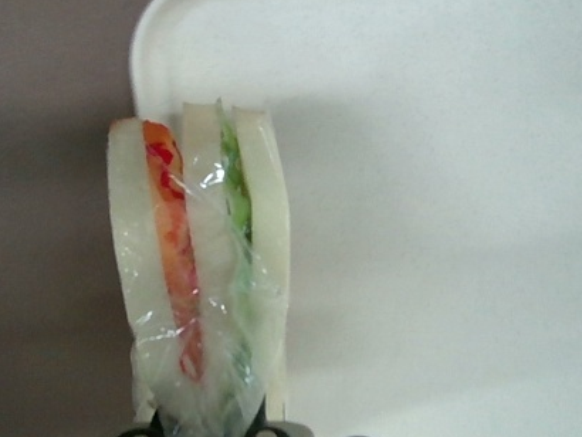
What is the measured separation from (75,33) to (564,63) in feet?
0.642

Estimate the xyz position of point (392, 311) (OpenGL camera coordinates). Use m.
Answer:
(0.044, -0.040, -0.243)

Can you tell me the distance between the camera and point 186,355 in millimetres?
133

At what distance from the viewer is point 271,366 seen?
0.140 metres

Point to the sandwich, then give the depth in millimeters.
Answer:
(199, 267), 142 millimeters

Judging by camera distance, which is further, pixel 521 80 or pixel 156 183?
pixel 521 80

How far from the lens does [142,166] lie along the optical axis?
0.153 m

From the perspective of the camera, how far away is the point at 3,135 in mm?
221

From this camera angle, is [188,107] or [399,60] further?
[399,60]

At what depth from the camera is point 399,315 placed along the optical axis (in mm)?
244

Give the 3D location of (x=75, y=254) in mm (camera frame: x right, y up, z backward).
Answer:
(-91, -15, -235)

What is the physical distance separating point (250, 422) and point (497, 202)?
15.3 centimetres

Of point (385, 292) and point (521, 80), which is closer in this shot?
point (521, 80)

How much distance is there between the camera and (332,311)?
0.242 metres

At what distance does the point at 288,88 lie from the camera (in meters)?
0.218

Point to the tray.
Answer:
(515,144)

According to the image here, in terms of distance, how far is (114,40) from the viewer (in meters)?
0.212

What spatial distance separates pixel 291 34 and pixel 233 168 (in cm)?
8.2

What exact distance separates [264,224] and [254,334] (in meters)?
0.030
